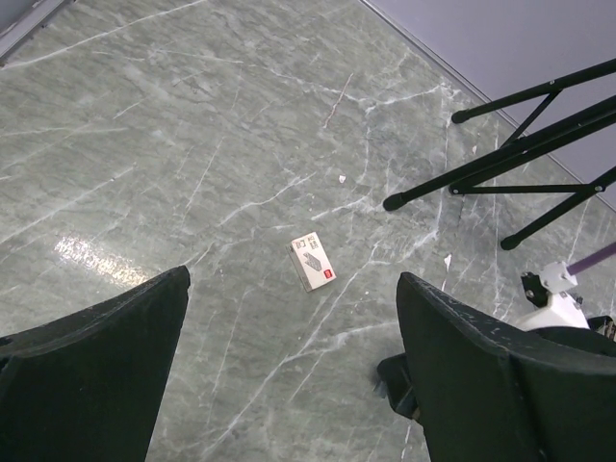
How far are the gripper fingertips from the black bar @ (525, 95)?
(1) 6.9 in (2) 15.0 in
2
